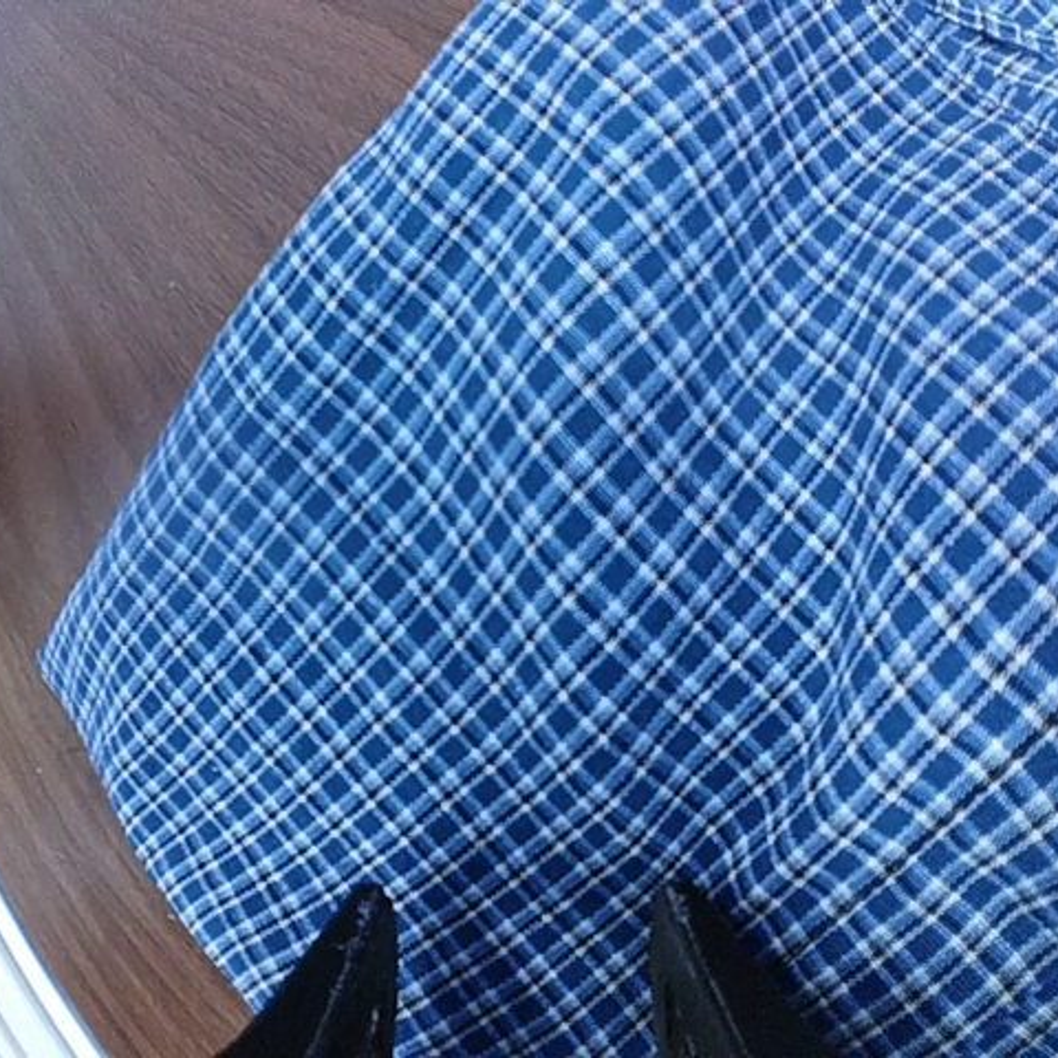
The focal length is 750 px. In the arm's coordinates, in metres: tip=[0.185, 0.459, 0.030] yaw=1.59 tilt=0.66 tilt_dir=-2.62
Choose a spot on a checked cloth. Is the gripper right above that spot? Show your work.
Checked cloth: pixel (679, 483)
Going straight down, the gripper lands at: (523, 924)
Gap right in the picture ≈ 0.023 m
Gap up in the picture ≈ 0.058 m
Picture right, in the arm's axes = (cos(yaw), sin(yaw)) = (cos(1.59), sin(1.59)) = (-0.019, 1.000)
Picture up, in the arm's axes = (-sin(yaw), cos(yaw)) = (-1.000, -0.019)
Move = gap right × picture right + gap up × picture up = 0.023 × (-0.019, 1.000) + 0.058 × (-1.000, -0.019) = (-0.058, 0.022) m
Target = tip + move = (0.185, 0.459) + (-0.058, 0.022) = (0.127, 0.481) m
Length of the move = √((-0.058)² + 0.022²) = 0.062 m
Lined up (within 0.02 m)? 0.062 ≥ 0.02, so no
